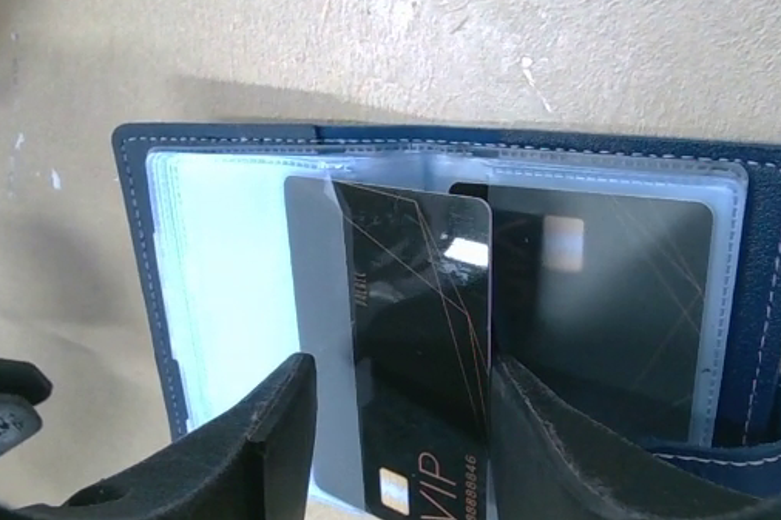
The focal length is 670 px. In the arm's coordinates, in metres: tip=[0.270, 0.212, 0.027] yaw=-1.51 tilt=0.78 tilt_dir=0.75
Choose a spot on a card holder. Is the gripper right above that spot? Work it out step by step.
Card holder: pixel (777, 420)
Going straight down, the gripper lands at: (398, 365)
Offset right in the image ≈ 0.074 m
Offset up in the image ≈ -0.001 m
Image right, in the arm's axes = (cos(yaw), sin(yaw)) = (cos(-1.51), sin(-1.51)) = (0.061, -0.998)
Image up, in the arm's axes = (-sin(yaw), cos(yaw)) = (0.998, 0.061)
Move = offset right × image right + offset up × image up = 0.074 × (0.061, -0.998) + (-0.001) × (0.998, 0.061) = (0.004, -0.074) m
Goal = tip + move = (0.270, 0.212) + (0.004, -0.074) = (0.274, 0.138) m
Length of the move = √(0.004² + (-0.074)²) = 0.074 m
Lined up (within 0.02 m)? 0.074 ≥ 0.02, so no
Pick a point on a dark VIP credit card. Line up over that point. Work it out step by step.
Dark VIP credit card: pixel (414, 232)
Going straight down, the gripper lands at: (398, 365)
Offset right in the image ≈ 0.006 m
Offset up in the image ≈ 0.032 m
Image right, in the arm's axes = (cos(yaw), sin(yaw)) = (cos(-1.51), sin(-1.51)) = (0.061, -0.998)
Image up, in the arm's axes = (-sin(yaw), cos(yaw)) = (0.998, 0.061)
Move = offset right × image right + offset up × image up = 0.006 × (0.061, -0.998) + 0.032 × (0.998, 0.061) = (0.032, -0.004) m
Goal = tip + move = (0.270, 0.212) + (0.032, -0.004) = (0.302, 0.208) m
Length of the move = √(0.032² + (-0.004)²) = 0.032 m
Lined up before moving (within 0.02 m)? 0.032 ≥ 0.02, so no
